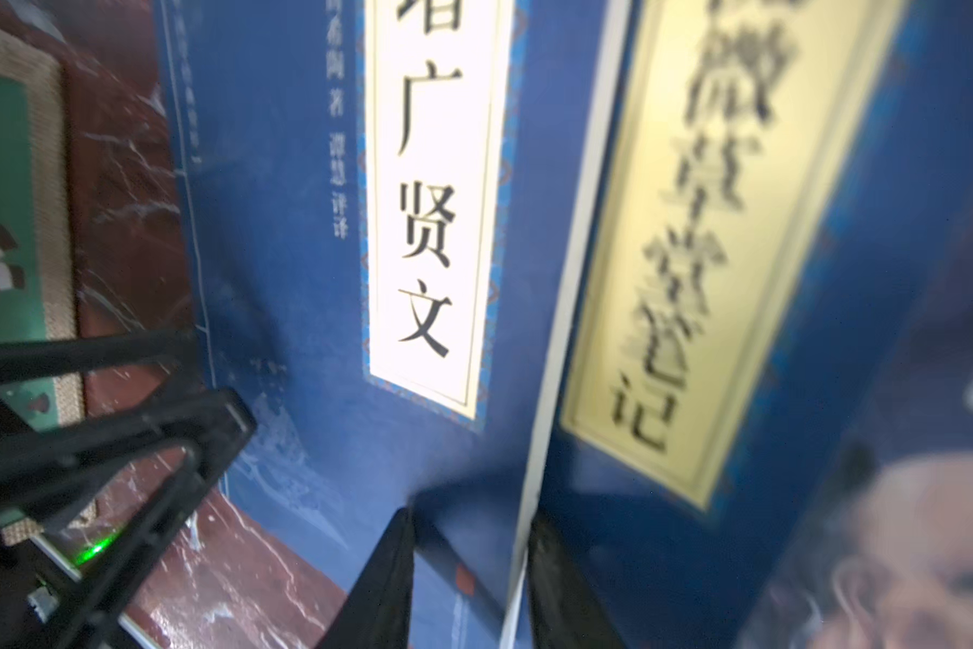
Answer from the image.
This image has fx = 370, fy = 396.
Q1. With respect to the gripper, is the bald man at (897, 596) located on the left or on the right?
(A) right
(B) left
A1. A

